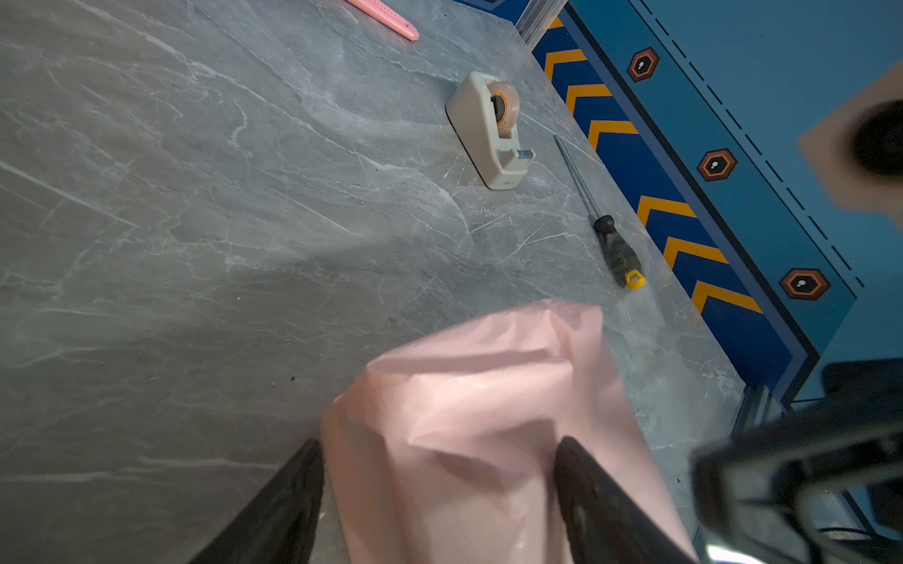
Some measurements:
Query: Counting pixel rows from the top of the image, which of the pink cutter at (402, 28) or the black-and-yellow screwdriver at (622, 259) has the lower row index?
Result: the pink cutter
Query: Should I tell a person facing the camera to turn to their right from the pink cutter at (402, 28) to find the black-and-yellow screwdriver at (622, 259)?
Result: no
Query: Split the photo with one vertical cut so the black-and-yellow screwdriver at (622, 259) and the pink cutter at (402, 28) land in different parts: is the pink cutter at (402, 28) in the right or left part?
Result: left
